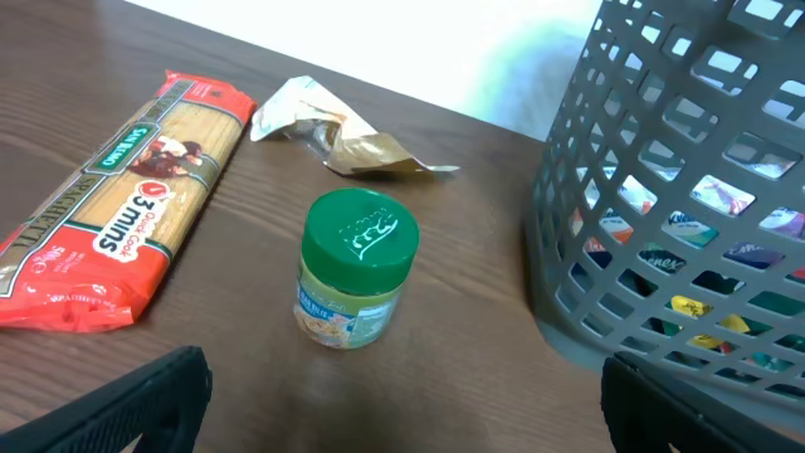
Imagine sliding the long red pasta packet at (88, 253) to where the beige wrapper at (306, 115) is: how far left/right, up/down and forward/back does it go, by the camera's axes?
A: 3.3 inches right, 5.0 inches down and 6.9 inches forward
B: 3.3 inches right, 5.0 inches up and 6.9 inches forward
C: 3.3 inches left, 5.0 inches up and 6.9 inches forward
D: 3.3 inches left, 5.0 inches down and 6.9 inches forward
B
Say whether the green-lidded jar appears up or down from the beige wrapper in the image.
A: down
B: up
A
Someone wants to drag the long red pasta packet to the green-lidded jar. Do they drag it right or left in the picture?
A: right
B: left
A
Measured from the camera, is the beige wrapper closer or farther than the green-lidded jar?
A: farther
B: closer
A
